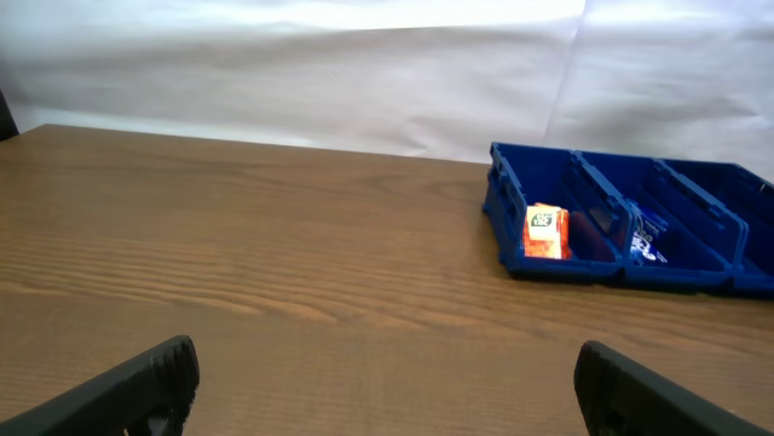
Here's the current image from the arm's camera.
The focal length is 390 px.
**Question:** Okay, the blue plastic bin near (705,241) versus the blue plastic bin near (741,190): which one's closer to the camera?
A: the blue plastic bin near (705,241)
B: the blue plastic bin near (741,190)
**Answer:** A

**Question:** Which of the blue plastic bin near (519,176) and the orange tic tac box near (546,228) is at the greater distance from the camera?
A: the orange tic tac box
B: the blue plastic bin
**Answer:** B

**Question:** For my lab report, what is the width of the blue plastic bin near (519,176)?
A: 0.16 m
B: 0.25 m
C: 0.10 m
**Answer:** A

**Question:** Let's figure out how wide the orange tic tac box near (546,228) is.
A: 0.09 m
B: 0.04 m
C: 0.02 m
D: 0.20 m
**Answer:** B

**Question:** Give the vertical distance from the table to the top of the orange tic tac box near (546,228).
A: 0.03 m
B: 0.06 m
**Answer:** B

